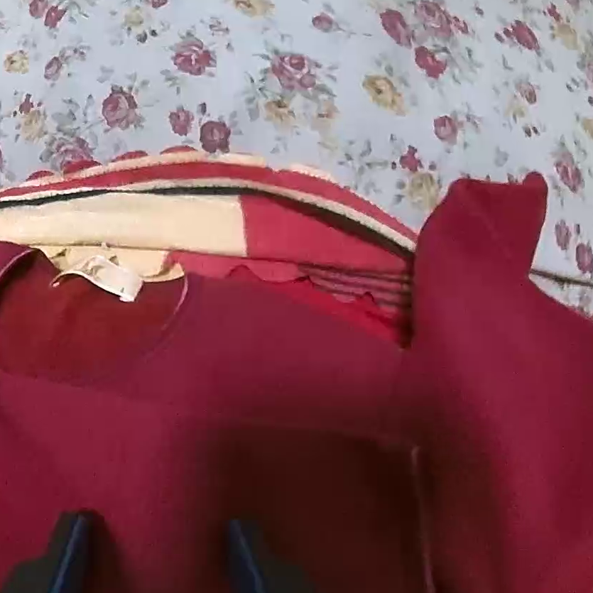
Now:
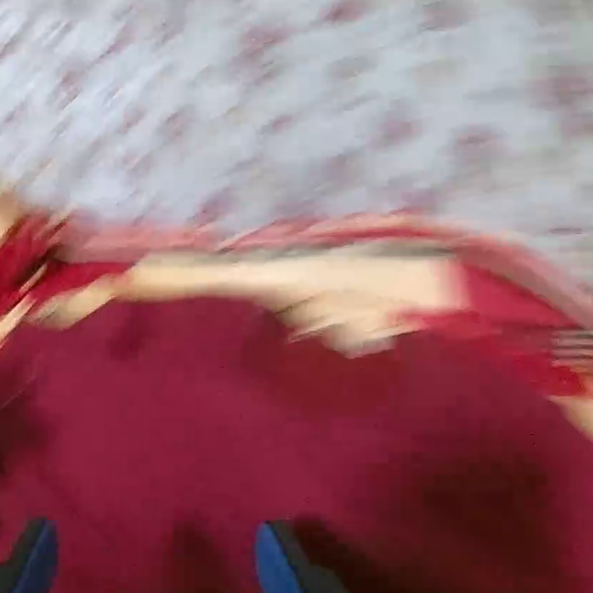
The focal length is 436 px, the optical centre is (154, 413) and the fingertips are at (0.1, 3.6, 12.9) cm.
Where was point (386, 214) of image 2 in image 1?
[165, 151]
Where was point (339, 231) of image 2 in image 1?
[115, 172]
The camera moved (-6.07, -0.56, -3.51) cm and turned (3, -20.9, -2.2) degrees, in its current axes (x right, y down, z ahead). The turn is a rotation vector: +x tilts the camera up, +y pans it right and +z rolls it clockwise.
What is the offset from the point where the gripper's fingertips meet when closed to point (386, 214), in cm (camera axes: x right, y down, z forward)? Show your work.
Same point in image 1: (165, 151)
Lens distortion: too large to triangulate
Estimated depth ≈ 25.2 cm
Right of the camera ≈ 16.4 cm
Down from the camera ≈ -14.0 cm
From the fingertips = (right, down, depth) − fingertips = (16.4, -14.0, 25.2) − (0.1, 3.6, 12.9) = (16.3, -17.6, 12.3) cm
If I closed now, would that point be between the fingertips? no
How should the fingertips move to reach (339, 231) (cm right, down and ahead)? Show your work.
Same point in image 1: (115, 172)
Lens distortion: too large to triangulate
Estimated depth ≈ 27.8 cm
Right of the camera ≈ 13.6 cm
Down from the camera ≈ -13.3 cm
From the fingertips = (right, down, depth) − fingertips = (13.6, -13.3, 27.8) − (0.1, 3.6, 12.9) = (13.5, -16.9, 14.9) cm
If I closed now, would that point be between the fingertips? no
